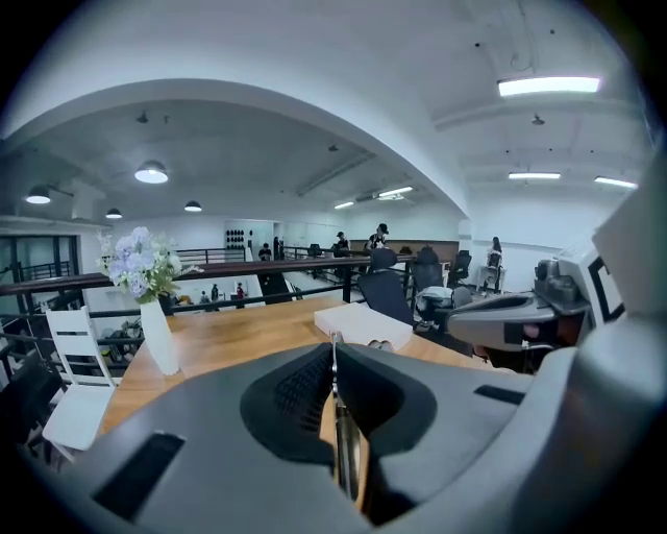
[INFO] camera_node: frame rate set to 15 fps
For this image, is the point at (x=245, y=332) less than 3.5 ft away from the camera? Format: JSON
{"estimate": true}
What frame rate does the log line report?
15 fps
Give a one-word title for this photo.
Workspace
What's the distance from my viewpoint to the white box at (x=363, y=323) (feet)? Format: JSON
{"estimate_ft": 1.9}
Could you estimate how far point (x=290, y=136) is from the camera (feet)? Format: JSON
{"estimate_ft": 9.2}
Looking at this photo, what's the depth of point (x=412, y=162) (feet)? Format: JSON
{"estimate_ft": 5.4}
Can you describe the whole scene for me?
A gripper with dark pads is held over a wooden table that has a white vase of pale flowers and a flat white box on it. Behind the table are a dark railing, office chairs and a few people in a large white room. Ceiling lights hang overhead, and a white chair stands on the left.
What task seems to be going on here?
A gripper is positioned over a wooden table, but the exact task isn't clear.
